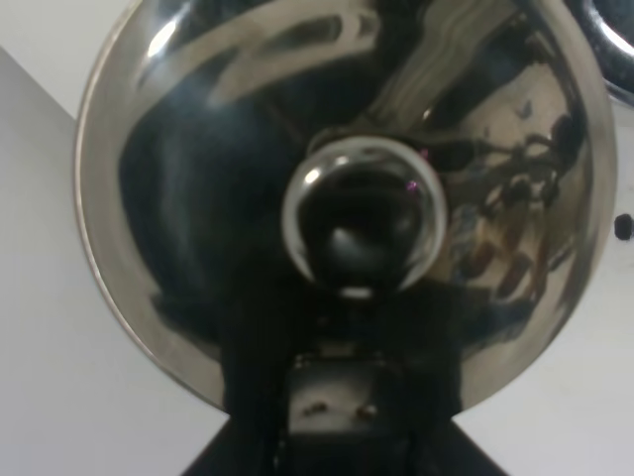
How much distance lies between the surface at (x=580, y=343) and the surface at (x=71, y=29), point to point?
About 31.2 cm
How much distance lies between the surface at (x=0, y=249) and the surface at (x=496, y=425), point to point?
About 29.4 cm
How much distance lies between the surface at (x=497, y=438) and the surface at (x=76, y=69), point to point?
About 33.1 cm
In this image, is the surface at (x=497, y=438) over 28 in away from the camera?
No
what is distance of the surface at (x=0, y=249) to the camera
About 32.0 cm
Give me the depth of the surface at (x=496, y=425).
About 35.8 cm
